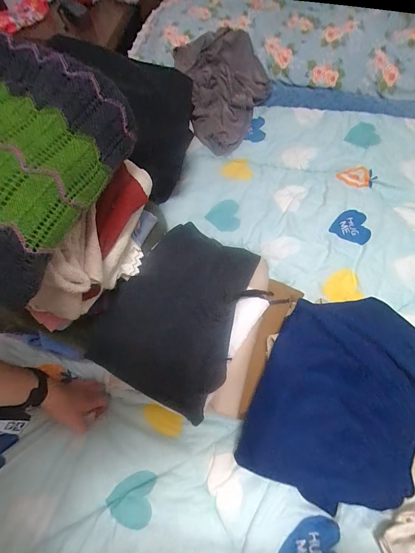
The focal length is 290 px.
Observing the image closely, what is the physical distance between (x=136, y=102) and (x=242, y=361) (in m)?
0.50

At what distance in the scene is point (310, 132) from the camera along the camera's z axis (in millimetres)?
734

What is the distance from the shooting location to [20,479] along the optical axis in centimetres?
49.1

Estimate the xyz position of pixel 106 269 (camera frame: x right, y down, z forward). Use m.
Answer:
(-0.157, -0.011, 0.456)

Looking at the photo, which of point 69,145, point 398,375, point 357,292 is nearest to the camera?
point 69,145

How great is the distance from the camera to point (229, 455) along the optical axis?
1.603 feet

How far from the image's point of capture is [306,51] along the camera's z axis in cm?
71.1

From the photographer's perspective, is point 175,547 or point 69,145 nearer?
point 69,145

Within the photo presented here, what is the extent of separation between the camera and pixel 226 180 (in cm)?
69.6

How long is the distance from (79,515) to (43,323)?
312 mm

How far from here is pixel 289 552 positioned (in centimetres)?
42.8

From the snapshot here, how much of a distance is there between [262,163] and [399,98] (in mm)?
400

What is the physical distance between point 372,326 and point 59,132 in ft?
1.65

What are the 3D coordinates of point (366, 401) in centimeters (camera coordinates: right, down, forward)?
(23.0, 18.0, 42.3)

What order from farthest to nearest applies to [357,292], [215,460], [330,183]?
[330,183]
[357,292]
[215,460]

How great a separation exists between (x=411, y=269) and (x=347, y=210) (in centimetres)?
17.7

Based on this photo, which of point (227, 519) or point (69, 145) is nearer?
point (69, 145)

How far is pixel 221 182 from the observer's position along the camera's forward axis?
0.70 m

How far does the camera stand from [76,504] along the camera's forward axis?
1.555 feet

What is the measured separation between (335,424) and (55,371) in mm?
519

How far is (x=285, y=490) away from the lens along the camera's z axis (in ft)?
1.50

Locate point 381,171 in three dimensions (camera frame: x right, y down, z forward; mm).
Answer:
(396, -239, 668)

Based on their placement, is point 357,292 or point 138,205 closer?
point 138,205
